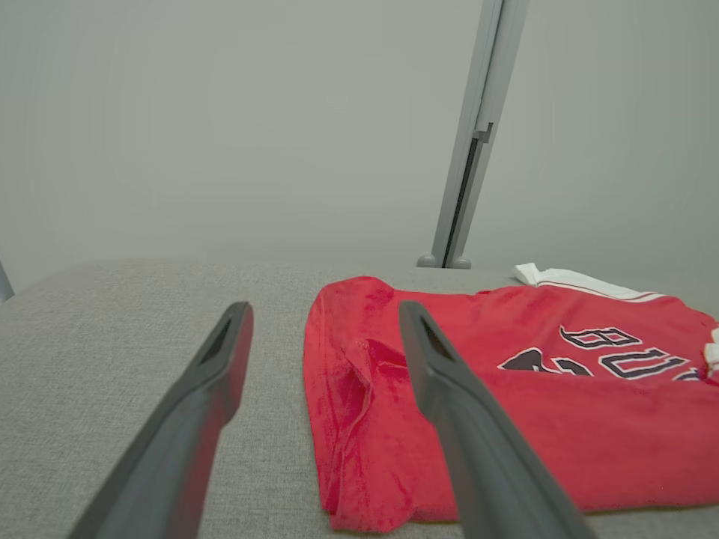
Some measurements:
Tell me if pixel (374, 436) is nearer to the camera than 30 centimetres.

Yes.

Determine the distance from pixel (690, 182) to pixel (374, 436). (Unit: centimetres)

87.6 centimetres.

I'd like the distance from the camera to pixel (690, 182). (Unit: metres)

0.735 metres.

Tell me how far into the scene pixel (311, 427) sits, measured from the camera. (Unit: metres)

0.215 metres.

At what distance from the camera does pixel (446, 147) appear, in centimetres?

68.2 centimetres.

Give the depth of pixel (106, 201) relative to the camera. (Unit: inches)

26.3 inches.

